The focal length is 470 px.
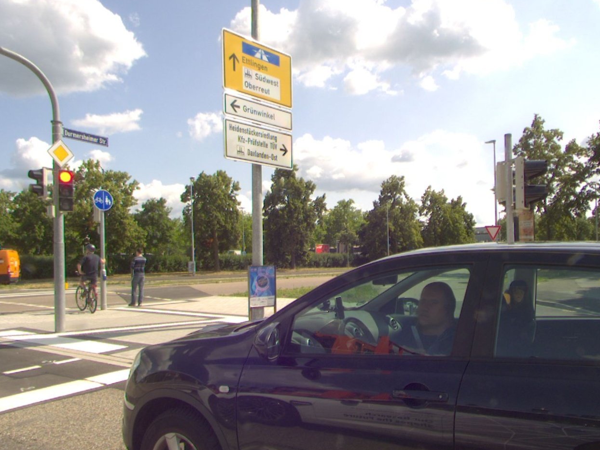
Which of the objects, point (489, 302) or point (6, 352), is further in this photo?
point (6, 352)

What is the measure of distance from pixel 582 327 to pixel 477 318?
0.71 m

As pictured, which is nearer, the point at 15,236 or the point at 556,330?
the point at 556,330

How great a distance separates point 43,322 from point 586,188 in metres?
35.7

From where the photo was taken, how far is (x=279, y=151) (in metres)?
10.8

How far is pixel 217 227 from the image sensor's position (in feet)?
147

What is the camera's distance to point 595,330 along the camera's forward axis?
9.35ft

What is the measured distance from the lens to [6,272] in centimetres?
3315

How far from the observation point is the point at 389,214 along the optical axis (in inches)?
2636

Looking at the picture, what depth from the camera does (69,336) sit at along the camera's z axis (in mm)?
9198

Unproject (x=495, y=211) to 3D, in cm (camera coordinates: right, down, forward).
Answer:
(1279, -82, 3053)

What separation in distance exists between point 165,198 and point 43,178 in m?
41.9

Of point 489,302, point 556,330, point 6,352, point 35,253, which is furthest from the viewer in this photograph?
point 35,253

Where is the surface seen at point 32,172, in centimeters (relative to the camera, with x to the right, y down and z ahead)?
(-528, -98, 966)

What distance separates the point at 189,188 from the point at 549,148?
1233 inches

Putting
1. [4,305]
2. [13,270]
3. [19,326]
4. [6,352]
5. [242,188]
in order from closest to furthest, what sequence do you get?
[6,352], [19,326], [4,305], [13,270], [242,188]

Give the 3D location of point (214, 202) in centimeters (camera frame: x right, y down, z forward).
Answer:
(-798, -198, 4498)

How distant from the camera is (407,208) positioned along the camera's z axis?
2590 inches

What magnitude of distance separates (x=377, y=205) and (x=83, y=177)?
134 feet

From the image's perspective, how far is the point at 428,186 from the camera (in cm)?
7479

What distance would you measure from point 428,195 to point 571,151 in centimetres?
3995

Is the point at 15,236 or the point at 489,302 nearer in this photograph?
the point at 489,302

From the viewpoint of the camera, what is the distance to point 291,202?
168 ft
